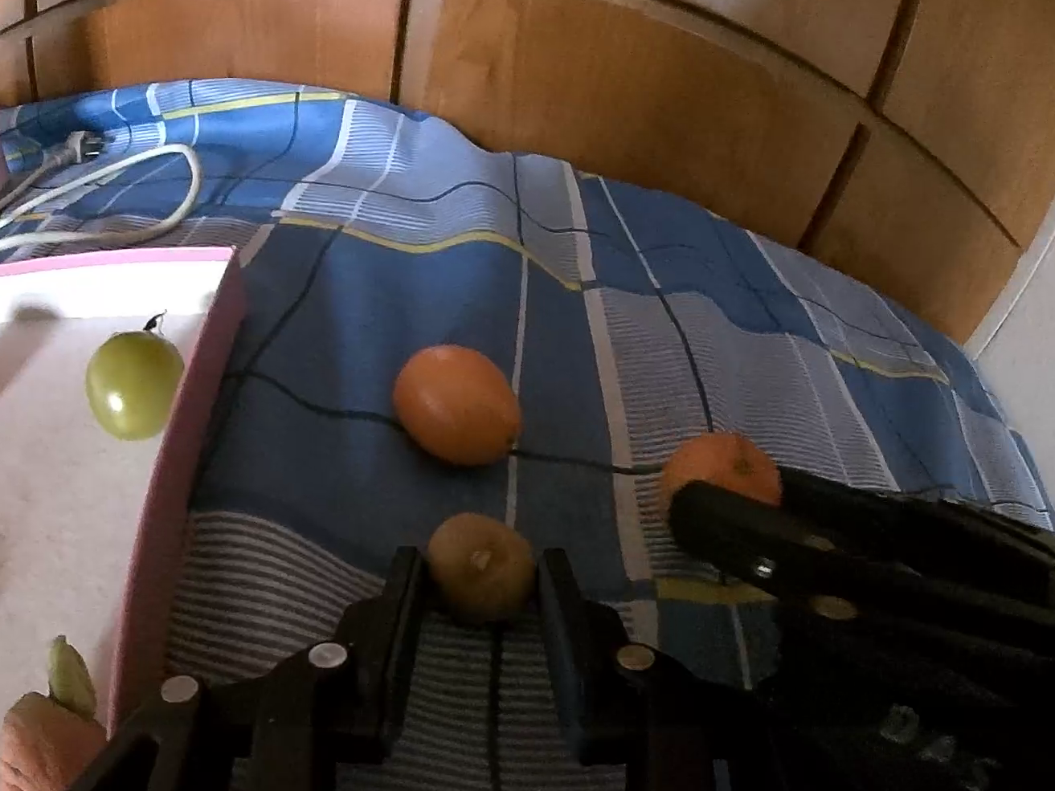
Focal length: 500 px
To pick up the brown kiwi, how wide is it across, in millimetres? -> Roughly 26 mm.
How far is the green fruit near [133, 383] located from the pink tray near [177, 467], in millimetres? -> Roughly 31 mm.
